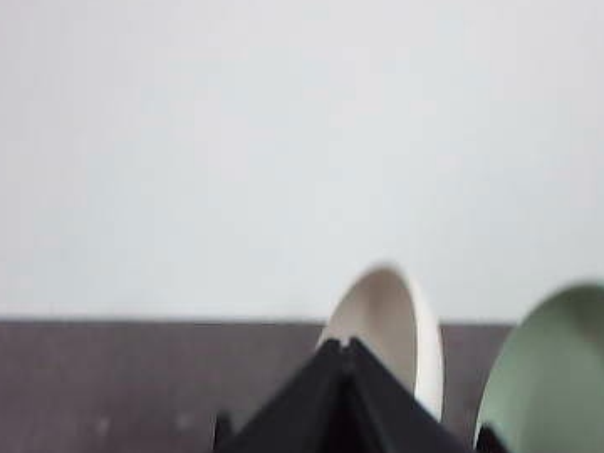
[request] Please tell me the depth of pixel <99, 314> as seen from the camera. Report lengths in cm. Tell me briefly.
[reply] Roughly 82.0 centimeters from the viewpoint.
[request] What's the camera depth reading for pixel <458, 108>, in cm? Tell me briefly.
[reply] 82.7 centimeters from the camera.
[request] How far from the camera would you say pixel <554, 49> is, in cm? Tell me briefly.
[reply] Estimated at 82.5 centimeters.
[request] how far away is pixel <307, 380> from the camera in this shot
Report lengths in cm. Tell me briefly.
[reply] About 11.2 centimeters from the camera.
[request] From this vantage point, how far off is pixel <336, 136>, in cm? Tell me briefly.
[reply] 81.3 centimeters, roughly.
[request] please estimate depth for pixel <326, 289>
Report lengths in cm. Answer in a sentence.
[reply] I'd say 86.3 centimeters.
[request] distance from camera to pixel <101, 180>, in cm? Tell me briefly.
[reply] 78.5 centimeters from the camera.
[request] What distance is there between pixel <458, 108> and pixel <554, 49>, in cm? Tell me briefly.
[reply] About 12.5 centimeters.
